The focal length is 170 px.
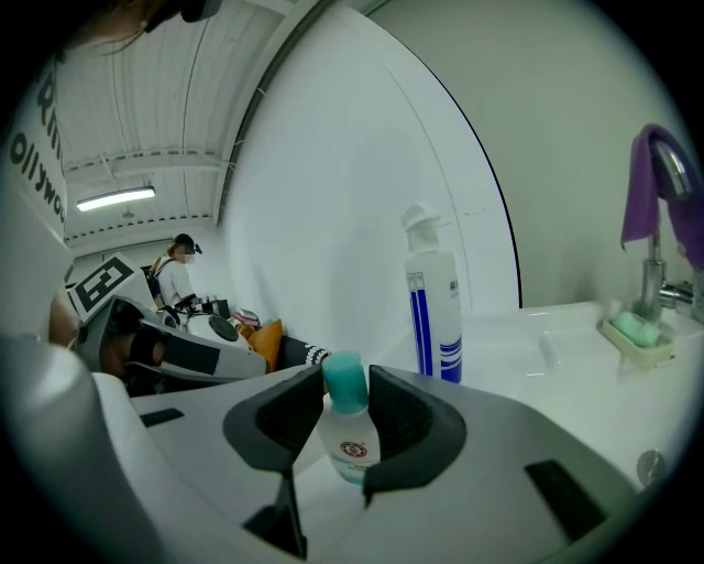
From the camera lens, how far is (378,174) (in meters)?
0.391

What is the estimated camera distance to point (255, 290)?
1451mm

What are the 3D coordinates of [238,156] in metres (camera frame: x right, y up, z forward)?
(-1.431, 1.657, 1.597)

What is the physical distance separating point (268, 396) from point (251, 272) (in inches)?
67.31

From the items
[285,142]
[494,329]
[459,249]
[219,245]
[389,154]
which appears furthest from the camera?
[219,245]

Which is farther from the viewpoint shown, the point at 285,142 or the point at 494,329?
the point at 285,142

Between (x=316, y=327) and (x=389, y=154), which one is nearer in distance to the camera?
(x=389, y=154)

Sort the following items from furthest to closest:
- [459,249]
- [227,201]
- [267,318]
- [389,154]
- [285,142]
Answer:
[227,201] > [267,318] > [285,142] > [389,154] > [459,249]

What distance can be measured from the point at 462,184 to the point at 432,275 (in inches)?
10.13

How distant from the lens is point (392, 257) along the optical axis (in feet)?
1.359

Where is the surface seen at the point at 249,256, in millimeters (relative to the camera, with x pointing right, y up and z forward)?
(-975, 282, 1477)

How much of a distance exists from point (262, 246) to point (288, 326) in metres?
0.619

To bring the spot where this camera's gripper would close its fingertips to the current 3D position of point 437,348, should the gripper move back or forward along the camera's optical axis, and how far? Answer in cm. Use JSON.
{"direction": "forward", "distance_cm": 6.4}

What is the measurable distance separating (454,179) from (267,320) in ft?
4.889

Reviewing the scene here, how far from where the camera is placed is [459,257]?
0.302 m

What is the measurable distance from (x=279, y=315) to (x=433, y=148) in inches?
45.50

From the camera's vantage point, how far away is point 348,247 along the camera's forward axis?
1.704 feet

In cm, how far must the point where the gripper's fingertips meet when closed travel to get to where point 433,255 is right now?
14.3

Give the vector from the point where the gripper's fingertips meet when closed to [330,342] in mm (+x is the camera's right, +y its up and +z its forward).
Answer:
(-70, -191, 580)

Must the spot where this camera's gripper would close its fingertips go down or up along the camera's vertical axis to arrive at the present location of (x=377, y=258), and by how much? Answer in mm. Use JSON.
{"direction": "up", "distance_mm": 126}

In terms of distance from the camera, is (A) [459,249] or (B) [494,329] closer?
(B) [494,329]

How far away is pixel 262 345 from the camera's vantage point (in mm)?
882

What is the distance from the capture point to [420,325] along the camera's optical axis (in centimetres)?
18.1

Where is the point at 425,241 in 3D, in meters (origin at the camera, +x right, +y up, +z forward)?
(0.086, 0.048, 0.174)

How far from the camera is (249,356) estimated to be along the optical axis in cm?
10.5

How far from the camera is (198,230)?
9.892 ft

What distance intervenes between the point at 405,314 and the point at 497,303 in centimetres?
21.5
